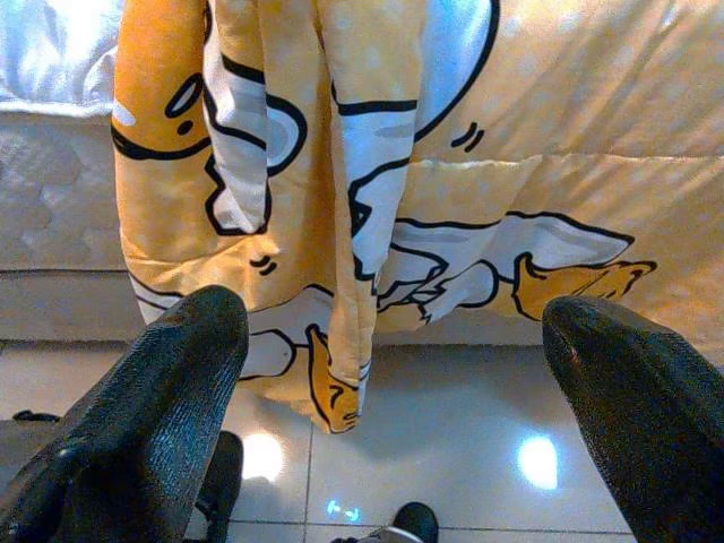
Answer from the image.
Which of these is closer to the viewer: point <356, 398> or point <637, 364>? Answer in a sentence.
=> Looking at point <356, 398> and point <637, 364>, what sits nearer the lens is point <637, 364>.
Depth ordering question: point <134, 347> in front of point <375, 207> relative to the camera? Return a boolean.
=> True
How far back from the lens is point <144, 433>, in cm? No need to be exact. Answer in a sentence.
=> The distance between the camera and point <144, 433> comes out to 6 cm.
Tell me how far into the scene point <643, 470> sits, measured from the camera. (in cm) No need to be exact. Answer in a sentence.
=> Measured from the camera, point <643, 470> is 7 cm away.
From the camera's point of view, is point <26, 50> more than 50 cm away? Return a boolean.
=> False
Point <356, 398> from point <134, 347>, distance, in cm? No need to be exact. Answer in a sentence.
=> As the crow flies, point <356, 398> to point <134, 347> is 42 cm.
